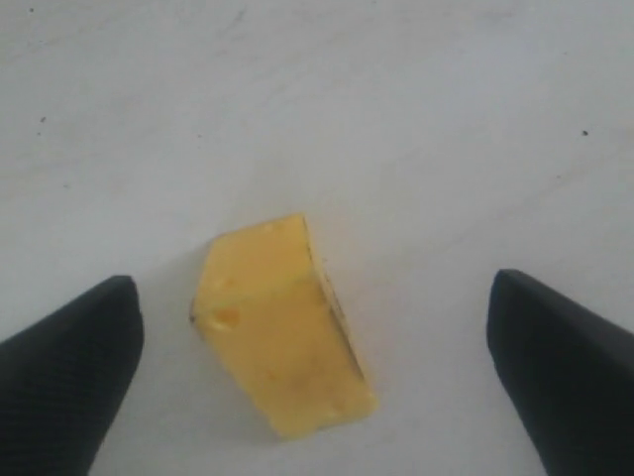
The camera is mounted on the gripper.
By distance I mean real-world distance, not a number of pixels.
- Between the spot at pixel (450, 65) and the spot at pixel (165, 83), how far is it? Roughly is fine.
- 98 millimetres
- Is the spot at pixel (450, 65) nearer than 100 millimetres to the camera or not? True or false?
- False
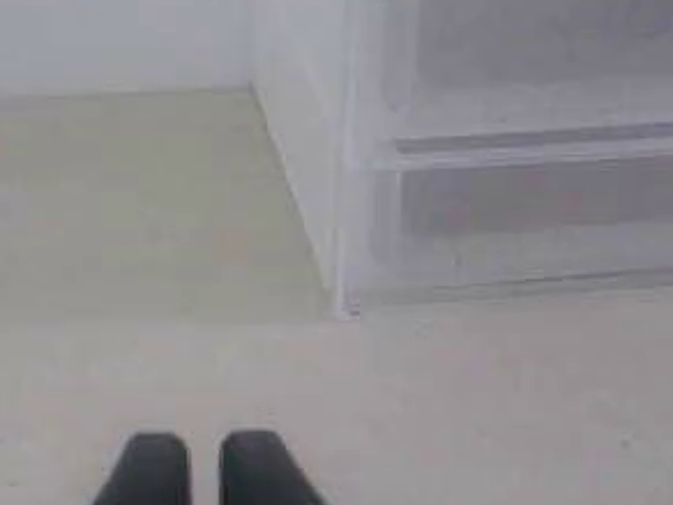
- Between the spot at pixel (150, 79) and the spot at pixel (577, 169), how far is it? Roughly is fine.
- 283 millimetres
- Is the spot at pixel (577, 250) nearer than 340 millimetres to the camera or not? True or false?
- False
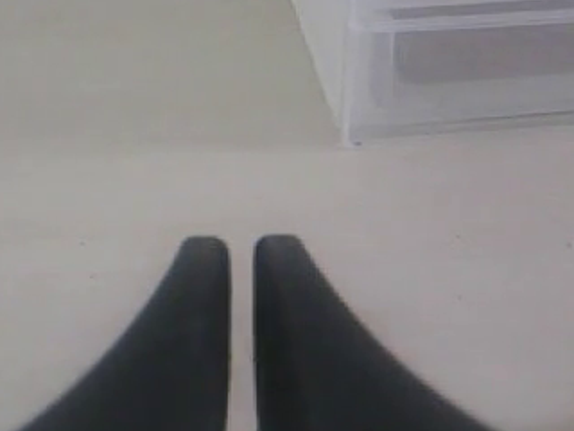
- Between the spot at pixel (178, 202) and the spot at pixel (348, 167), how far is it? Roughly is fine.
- 92 millimetres
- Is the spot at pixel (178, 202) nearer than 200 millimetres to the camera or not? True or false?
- False
